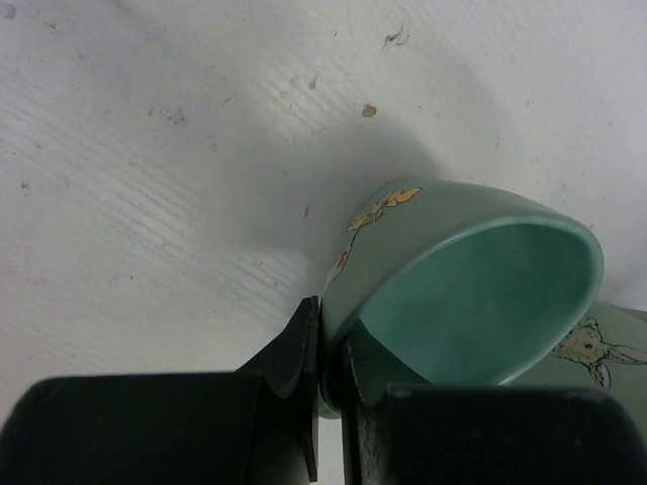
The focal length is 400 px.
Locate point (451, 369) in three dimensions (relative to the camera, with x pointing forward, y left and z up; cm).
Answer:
(15.1, -4.6, -4.6)

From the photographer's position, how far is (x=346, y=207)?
6.60 inches

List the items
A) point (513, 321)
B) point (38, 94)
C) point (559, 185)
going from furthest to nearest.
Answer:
1. point (559, 185)
2. point (513, 321)
3. point (38, 94)

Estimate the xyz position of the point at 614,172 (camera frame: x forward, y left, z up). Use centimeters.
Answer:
(19.5, -14.0, 3.8)

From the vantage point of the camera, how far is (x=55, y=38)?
12.0cm

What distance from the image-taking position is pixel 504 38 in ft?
0.503

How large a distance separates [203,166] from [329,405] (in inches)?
3.74

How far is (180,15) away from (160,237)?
0.256 ft

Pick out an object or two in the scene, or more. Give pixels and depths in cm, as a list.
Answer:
- mint-green glazed mug (475, 293): 15.9 cm
- white desk (152, 202): 14.8 cm

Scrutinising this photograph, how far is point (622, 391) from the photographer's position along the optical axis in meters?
0.167

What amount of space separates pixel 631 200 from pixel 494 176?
8.8 cm

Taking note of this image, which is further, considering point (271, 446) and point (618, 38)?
point (618, 38)

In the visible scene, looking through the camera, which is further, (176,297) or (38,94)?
(176,297)

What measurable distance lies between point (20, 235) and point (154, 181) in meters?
0.052

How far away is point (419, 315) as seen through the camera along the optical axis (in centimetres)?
16.5

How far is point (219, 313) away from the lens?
17.5cm

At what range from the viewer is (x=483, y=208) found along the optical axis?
97 millimetres

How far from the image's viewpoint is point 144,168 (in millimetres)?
142
